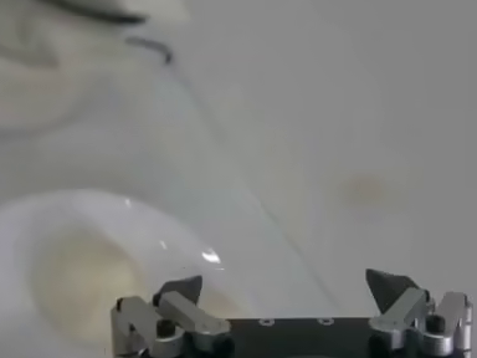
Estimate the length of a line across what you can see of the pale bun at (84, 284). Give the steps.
Real size ≈ 8.6 cm
Edges: (56, 325), (113, 243)
Size in the image = √((113 - 56)² + (325 - 243)²) = 100 px
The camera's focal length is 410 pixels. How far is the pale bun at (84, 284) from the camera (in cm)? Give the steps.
Depth = focal length · real size / size in the image = 410 · 8.6 / 100 = 35.3 cm
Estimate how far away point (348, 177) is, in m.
0.601
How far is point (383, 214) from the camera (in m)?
0.589
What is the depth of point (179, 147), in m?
0.576
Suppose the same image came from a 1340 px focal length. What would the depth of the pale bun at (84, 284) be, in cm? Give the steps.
Depth = focal length · real size / size in the image = 1340 · 8.6 / 100 = 115.2 cm
